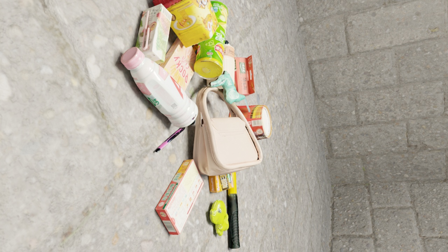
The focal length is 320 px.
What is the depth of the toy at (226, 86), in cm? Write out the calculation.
Opposite edges: (218, 76), (239, 101)
Actual size parallel to the image plane ≈ 8.6 cm
Size in the image = √((239 − 218)² + (101 − 76)²) = 33 px
Distance from the camera = focal length × actual size ÷ size in the image = 320 × 8.6 ÷ 33 = 83.4 cm
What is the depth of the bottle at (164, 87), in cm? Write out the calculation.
Opposite edges: (125, 51), (193, 123)
Actual size parallel to the image plane ≈ 19.8 cm
Size in the image = √((193 − 125)² + (123 − 51)²) = 99 px
Distance from the camera = focal length × actual size ÷ size in the image = 320 × 19.8 ÷ 99 = 64.0 cm
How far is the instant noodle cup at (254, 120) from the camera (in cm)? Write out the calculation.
Opposite edges: (249, 105), (268, 137)
Actual size parallel to the image plane ≈ 12.5 cm
Size in the image = √((268 − 249)² + (137 − 105)²) = 37 px
Distance from the camera = focal length × actual size ÷ size in the image = 320 × 12.5 ÷ 37 = 108.1 cm
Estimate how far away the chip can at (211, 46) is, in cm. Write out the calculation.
Opposite edges: (214, 0), (207, 79)
Actual size parallel to the image plane ≈ 20.3 cm
Size in the image = √((214 − 207)² + (79 − 0)²) = 79 px
Distance from the camera = focal length × actual size ÷ size in the image = 320 × 20.3 ÷ 79 = 82.2 cm
